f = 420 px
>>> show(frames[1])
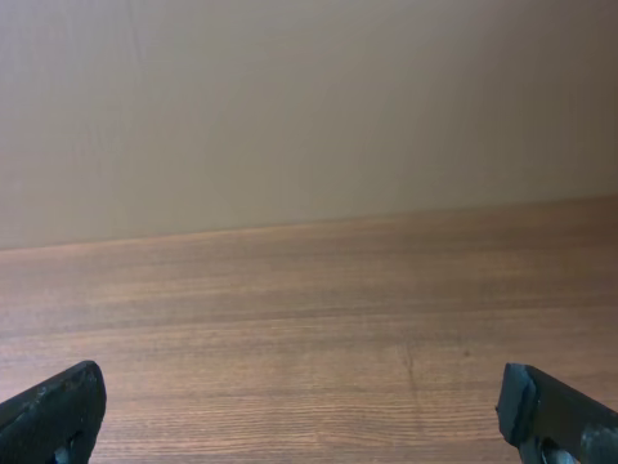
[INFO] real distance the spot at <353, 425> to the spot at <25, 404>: 26.8 centimeters
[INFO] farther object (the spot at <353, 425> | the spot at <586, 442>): The spot at <353, 425>
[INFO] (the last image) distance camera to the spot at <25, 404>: 7.0 centimeters
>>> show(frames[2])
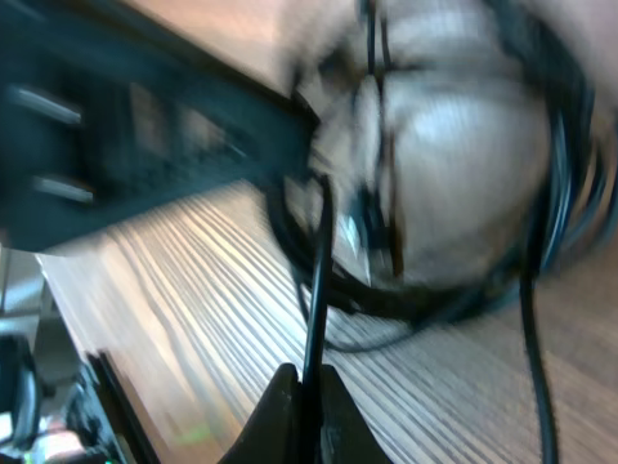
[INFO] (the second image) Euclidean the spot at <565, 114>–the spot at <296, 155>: 10.3 centimeters
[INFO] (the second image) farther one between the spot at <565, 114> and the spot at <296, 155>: The spot at <565, 114>
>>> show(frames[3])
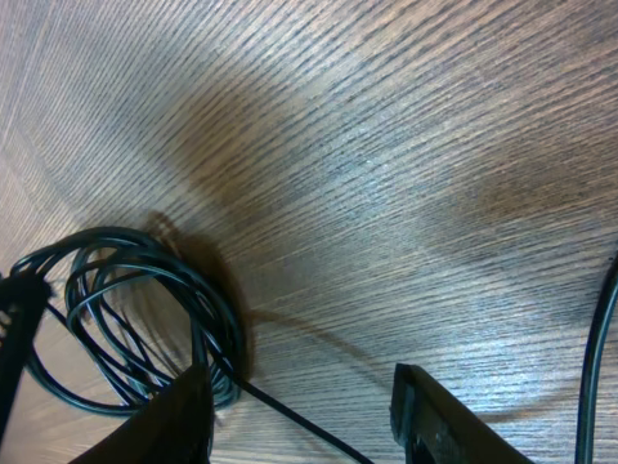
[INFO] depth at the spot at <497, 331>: 12.3 centimeters
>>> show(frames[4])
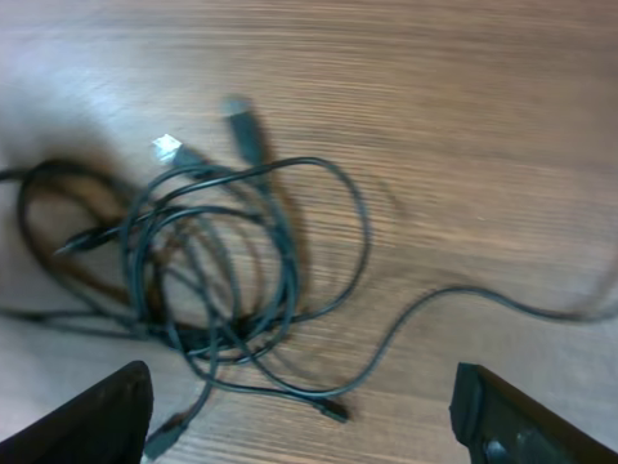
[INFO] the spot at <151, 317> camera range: 24.6 centimeters
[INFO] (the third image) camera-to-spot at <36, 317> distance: 17.8 centimeters
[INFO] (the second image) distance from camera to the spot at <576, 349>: 14.5 centimeters
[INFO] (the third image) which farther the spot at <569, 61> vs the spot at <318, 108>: The spot at <318, 108>
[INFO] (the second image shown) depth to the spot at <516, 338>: 15.9 centimeters
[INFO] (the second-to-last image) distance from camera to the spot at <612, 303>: 10.3 centimeters
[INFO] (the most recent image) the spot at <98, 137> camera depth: 24.7 centimeters
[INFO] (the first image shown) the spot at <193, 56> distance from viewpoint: 53.3 centimeters
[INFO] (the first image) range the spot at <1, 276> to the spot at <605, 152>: 86.8 centimeters
